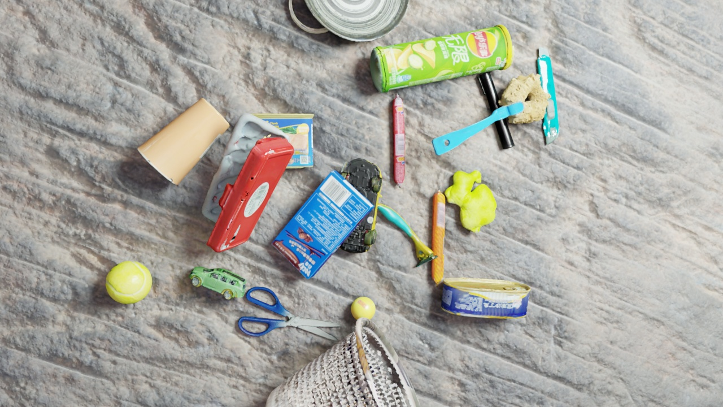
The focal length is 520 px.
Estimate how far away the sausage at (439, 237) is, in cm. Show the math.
Opposite edges: (439, 191), (437, 284)
Actual span ≈ 15.7 cm
Span in pixels = √((439 − 437)² + (284 − 191)²) = 93 px
Distance from the camera = focal length × actual span ÷ span in pixels = 520 × 15.7 ÷ 93 = 87.8 cm
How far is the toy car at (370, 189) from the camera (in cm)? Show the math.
Opposite edges: (360, 158), (360, 253)
Actual span ≈ 15.3 cm
Span in pixels = 253 − 158 = 95 px
Distance from the camera = focal length × actual span ÷ span in pixels = 520 × 15.3 ÷ 95 = 83.7 cm
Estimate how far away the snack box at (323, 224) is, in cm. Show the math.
Opposite edges: (354, 187), (288, 260)
Actual span ≈ 15.6 cm
Span in pixels = √((354 − 288)² + (260 − 187)²) = 98 px
Distance from the camera = focal length × actual span ÷ span in pixels = 520 × 15.6 ÷ 98 = 82.8 cm
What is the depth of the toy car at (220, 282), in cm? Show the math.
Opposite edges: (192, 270), (245, 292)
Actual span ≈ 9.1 cm
Span in pixels = √((245 − 192)² + (292 − 270)²) = 57 px
Distance from the camera = focal length × actual span ÷ span in pixels = 520 × 9.1 ÷ 57 = 83.0 cm
